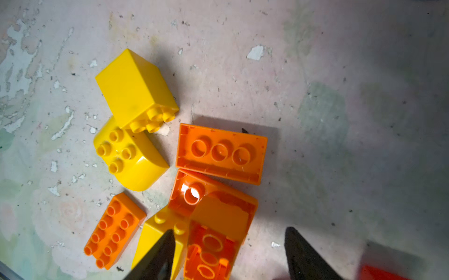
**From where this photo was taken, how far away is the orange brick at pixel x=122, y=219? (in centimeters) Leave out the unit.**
13.5

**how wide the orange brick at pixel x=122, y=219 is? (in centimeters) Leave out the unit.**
3.1

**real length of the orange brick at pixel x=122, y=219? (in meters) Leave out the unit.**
0.065

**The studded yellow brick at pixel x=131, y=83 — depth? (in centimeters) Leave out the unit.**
10.3

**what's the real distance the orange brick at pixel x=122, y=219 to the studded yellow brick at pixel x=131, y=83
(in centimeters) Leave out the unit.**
10.6

